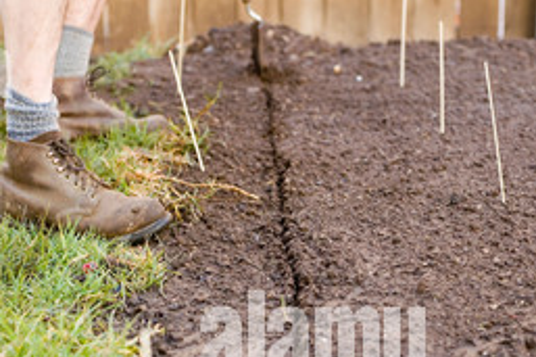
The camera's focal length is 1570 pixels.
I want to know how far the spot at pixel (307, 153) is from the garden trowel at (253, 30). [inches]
21.9 inches
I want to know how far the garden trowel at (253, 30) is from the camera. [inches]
It's about 137.0 inches away.
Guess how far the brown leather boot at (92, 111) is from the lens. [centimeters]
308.6 centimeters from the camera.
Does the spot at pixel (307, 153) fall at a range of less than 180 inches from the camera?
yes
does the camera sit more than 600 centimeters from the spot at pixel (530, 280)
no
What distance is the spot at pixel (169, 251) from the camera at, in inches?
Looks like 108.3 inches.
